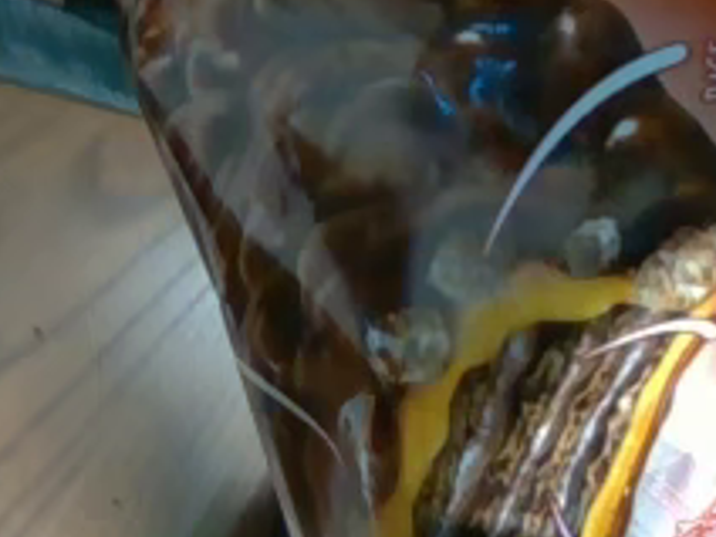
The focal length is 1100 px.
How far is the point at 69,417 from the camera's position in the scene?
1.528 ft

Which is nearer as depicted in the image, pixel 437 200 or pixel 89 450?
pixel 437 200

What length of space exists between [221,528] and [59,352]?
12.7cm

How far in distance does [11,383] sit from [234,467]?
0.143m

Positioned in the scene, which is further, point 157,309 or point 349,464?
point 157,309

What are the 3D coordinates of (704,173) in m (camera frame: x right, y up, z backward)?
(0.021, 0.006, -0.065)

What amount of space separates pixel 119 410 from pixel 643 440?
442mm

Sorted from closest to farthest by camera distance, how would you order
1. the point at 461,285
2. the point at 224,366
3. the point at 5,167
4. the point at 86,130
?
the point at 461,285 → the point at 5,167 → the point at 86,130 → the point at 224,366

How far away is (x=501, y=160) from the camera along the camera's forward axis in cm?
6.7

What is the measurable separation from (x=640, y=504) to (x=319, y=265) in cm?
2.5

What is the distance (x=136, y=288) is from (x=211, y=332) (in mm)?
55

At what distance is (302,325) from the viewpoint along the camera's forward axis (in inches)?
2.82

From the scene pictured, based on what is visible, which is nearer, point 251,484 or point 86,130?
point 86,130

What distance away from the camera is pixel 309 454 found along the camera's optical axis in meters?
0.073

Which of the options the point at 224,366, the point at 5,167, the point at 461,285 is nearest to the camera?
the point at 461,285

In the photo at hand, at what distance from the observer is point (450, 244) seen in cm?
6.8

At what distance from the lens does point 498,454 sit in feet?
0.223

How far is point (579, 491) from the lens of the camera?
0.068m

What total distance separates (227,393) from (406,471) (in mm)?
495

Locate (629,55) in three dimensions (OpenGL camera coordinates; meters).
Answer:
(0.017, 0.013, -0.065)

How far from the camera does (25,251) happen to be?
1.503 feet

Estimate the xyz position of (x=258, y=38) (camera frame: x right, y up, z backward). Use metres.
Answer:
(-0.006, 0.014, -0.069)

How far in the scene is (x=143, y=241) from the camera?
20.42 inches
